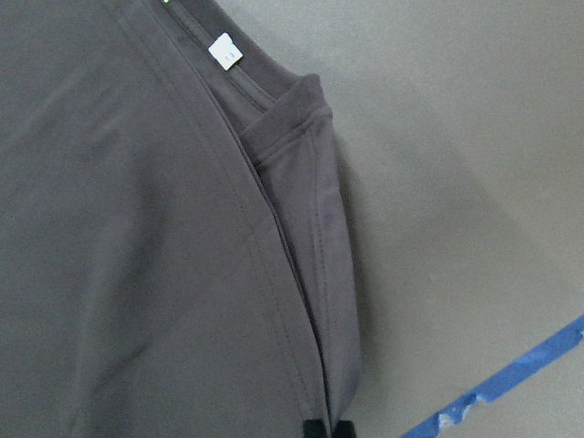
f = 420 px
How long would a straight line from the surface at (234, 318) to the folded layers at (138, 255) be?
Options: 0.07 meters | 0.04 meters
0.07 meters
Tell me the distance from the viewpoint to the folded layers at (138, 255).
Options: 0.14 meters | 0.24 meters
0.24 meters
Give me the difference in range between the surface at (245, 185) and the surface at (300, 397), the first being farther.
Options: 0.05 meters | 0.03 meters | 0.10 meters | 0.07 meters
0.03 meters
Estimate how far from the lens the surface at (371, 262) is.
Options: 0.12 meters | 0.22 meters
0.22 meters
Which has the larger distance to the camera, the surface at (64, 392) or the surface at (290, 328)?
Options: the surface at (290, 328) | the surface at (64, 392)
the surface at (64, 392)
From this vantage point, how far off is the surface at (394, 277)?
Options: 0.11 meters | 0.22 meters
0.22 meters
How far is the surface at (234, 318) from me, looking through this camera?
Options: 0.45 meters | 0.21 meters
0.21 meters
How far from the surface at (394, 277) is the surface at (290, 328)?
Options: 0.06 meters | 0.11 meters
0.06 meters
